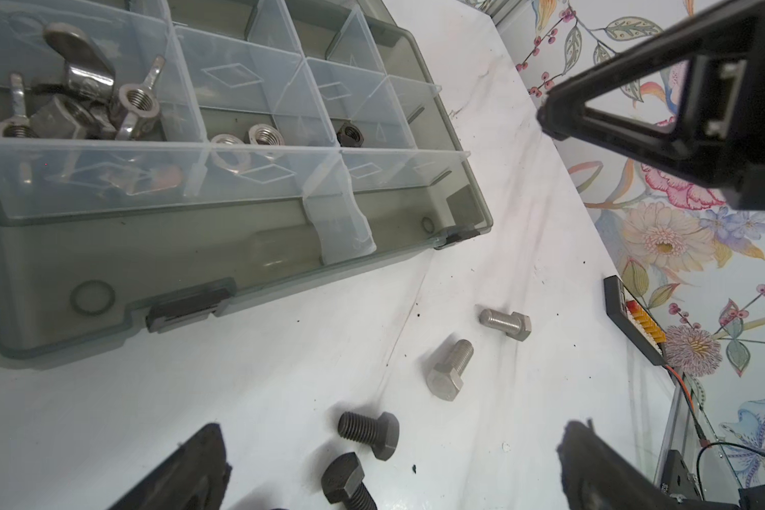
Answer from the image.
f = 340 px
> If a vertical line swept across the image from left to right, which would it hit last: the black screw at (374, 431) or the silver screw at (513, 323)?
the silver screw
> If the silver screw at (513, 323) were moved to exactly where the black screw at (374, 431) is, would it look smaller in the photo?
no
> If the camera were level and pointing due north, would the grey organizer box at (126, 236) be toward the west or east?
west
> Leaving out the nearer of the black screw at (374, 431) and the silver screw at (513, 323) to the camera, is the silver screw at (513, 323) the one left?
yes
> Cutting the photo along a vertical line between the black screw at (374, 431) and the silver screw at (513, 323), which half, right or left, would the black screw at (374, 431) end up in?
left
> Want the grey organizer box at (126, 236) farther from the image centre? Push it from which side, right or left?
right
